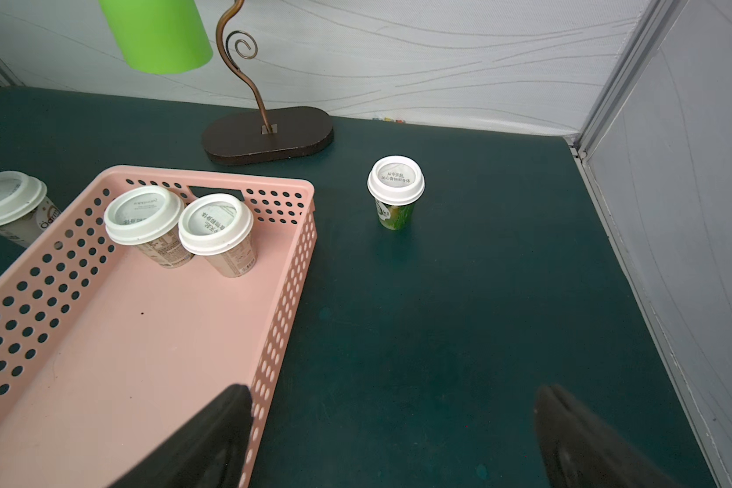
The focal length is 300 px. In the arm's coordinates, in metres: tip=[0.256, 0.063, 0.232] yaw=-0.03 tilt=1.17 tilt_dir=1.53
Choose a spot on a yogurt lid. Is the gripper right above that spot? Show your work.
Yogurt lid: pixel (216, 222)
Spot straight below the gripper: (377, 469)
Error right in the picture ≈ -0.188 m
Error up in the picture ≈ 0.198 m
Picture right, in the arm's axes = (cos(yaw), sin(yaw)) = (cos(-0.03), sin(-0.03)) = (1.000, -0.030)
Picture up, in the arm's axes = (-sin(yaw), cos(yaw)) = (0.030, 1.000)
Move = error right · picture right + error up · picture up = -0.188 · (1.000, -0.030) + 0.198 · (0.030, 1.000) = (-0.182, 0.204) m
Goal = tip + move = (0.256, 0.063) + (-0.182, 0.204) = (0.074, 0.267) m
Distance to move = √((-0.182)² + 0.204²) = 0.273 m
Lined up (within 0.02 m)? 0.273 ≥ 0.02, so no
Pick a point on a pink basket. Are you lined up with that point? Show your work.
Pink basket: pixel (102, 343)
Spot straight below the gripper: (377, 469)
Error right in the picture ≈ -0.296 m
Error up in the picture ≈ 0.095 m
Picture right, in the arm's axes = (cos(yaw), sin(yaw)) = (cos(-0.03), sin(-0.03)) = (1.000, -0.030)
Picture up, in the arm's axes = (-sin(yaw), cos(yaw)) = (0.030, 1.000)
Move = error right · picture right + error up · picture up = -0.296 · (1.000, -0.030) + 0.095 · (0.030, 1.000) = (-0.293, 0.104) m
Goal = tip + move = (0.256, 0.063) + (-0.293, 0.104) = (-0.037, 0.167) m
Distance to move = √((-0.293)² + 0.104²) = 0.311 m
Lined up (within 0.02 m)? 0.311 ≥ 0.02, so no
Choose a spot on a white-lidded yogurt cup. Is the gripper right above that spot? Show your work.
White-lidded yogurt cup: pixel (143, 215)
Spot straight below the gripper: (377, 469)
Error right in the picture ≈ -0.268 m
Error up in the picture ≈ 0.202 m
Picture right, in the arm's axes = (cos(yaw), sin(yaw)) = (cos(-0.03), sin(-0.03)) = (1.000, -0.030)
Picture up, in the arm's axes = (-sin(yaw), cos(yaw)) = (0.030, 1.000)
Move = error right · picture right + error up · picture up = -0.268 · (1.000, -0.030) + 0.202 · (0.030, 1.000) = (-0.262, 0.210) m
Goal = tip + move = (0.256, 0.063) + (-0.262, 0.210) = (-0.006, 0.273) m
Distance to move = √((-0.262)² + 0.210²) = 0.336 m
Lined up (within 0.02 m)? 0.336 ≥ 0.02, so no
